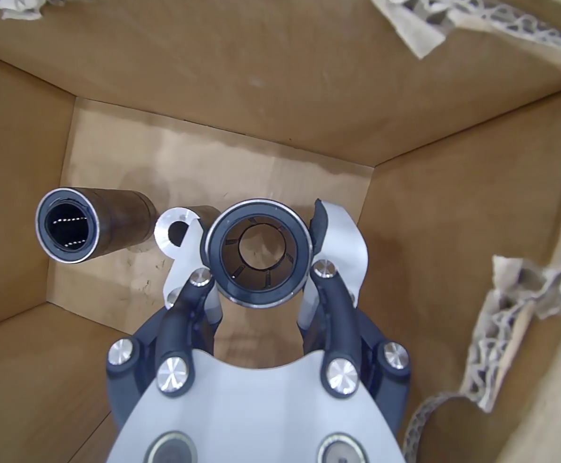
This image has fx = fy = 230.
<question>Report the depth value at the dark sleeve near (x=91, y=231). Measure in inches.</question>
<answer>5.3 inches</answer>
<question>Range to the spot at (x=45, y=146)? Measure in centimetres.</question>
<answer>17.5 centimetres</answer>
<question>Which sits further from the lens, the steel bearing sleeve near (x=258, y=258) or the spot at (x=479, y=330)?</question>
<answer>The steel bearing sleeve near (x=258, y=258)</answer>
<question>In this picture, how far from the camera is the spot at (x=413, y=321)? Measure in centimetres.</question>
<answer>9.6 centimetres</answer>
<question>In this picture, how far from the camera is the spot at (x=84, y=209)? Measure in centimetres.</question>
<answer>13.4 centimetres</answer>
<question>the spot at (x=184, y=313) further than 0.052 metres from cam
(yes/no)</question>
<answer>Yes</answer>
